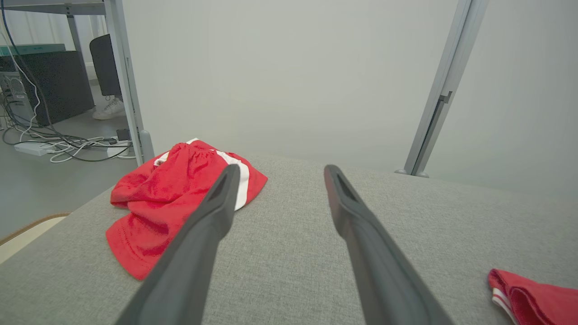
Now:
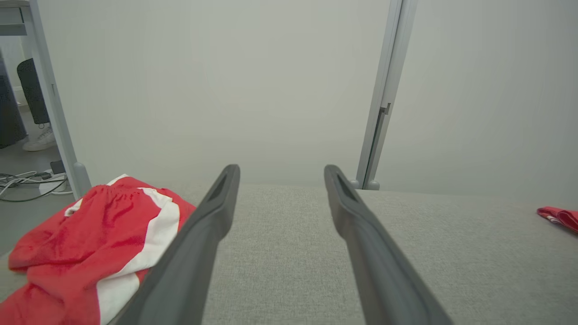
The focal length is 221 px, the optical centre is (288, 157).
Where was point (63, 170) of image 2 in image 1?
[128, 137]
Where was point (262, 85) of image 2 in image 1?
[318, 66]
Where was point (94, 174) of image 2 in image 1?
[157, 141]
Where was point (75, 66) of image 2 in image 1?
[148, 41]
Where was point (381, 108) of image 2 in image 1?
[441, 96]
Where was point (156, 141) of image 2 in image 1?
[213, 115]
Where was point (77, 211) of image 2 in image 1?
[165, 162]
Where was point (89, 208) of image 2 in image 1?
[176, 160]
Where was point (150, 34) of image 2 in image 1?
[217, 12]
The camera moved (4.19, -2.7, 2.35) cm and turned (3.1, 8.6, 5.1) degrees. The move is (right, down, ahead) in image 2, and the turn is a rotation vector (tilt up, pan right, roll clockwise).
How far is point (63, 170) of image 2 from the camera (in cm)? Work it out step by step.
Same point in image 1: (128, 137)
Lens distortion: too large to triangulate
Depth ≈ 112.6 cm
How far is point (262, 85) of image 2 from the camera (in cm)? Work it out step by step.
Same point in image 1: (318, 66)
Lens distortion: small
Without the rotation = (318, 66) rotated by (-3.1, -8.6, -5.1) degrees = (277, 79)
Parallax in x = 277 - 262 = 15 px
Pixels from centre = 277 - 288 = -11 px
Depth = (focal length * move right - pixels from centre * move ahead) / parallax = (221 * 4.19 - (-11) * 2.35) / 15 = (925.99 - (-25.85)) / 15 = 951.84 / 15 = 63.5 cm
